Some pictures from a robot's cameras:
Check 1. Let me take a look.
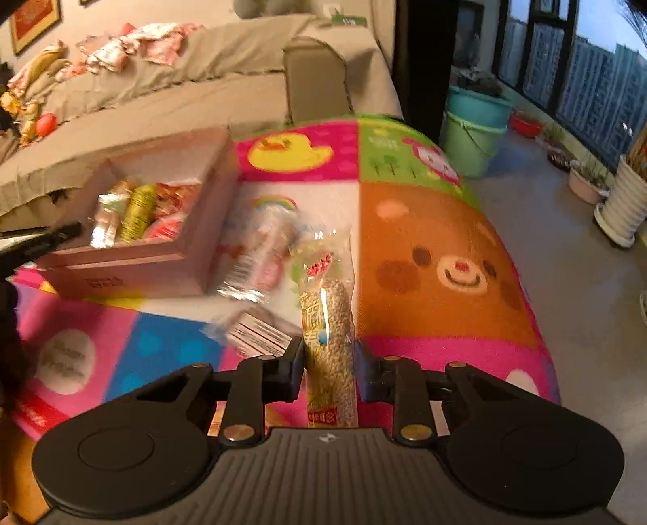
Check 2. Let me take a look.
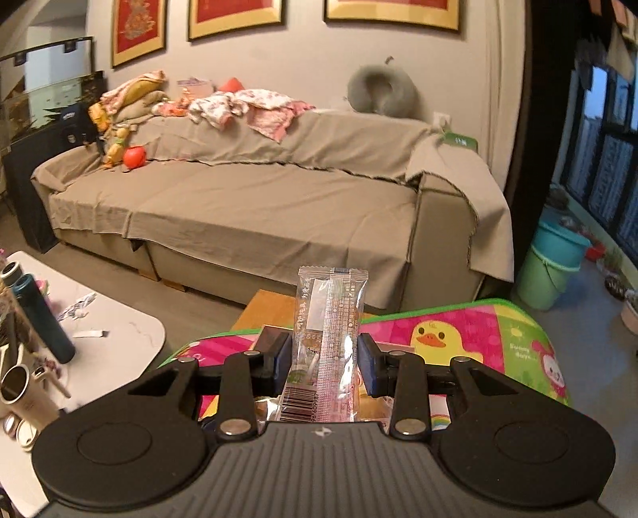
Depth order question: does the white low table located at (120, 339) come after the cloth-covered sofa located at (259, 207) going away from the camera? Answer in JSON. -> {"value": false}
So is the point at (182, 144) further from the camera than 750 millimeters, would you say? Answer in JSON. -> {"value": true}
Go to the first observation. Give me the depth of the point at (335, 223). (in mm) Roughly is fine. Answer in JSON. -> {"value_mm": 304}
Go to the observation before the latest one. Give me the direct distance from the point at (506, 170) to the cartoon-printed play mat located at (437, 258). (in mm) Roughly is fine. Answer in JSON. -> {"value_mm": 1608}
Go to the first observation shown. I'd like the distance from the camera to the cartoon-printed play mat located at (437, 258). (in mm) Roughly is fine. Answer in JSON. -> {"value_mm": 267}
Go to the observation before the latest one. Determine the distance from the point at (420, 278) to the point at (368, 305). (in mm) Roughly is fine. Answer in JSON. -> {"value_mm": 53}
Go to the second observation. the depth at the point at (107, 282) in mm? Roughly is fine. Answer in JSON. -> {"value_mm": 1297}
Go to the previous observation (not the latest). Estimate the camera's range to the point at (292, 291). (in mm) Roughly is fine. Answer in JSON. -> {"value_mm": 253}
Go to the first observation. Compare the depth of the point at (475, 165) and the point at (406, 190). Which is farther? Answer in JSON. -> {"value": "point at (475, 165)"}
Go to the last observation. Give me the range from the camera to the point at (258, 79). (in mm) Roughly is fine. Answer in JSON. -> {"value_mm": 1437}
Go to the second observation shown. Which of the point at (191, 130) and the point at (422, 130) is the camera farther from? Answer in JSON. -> {"value": "point at (191, 130)"}
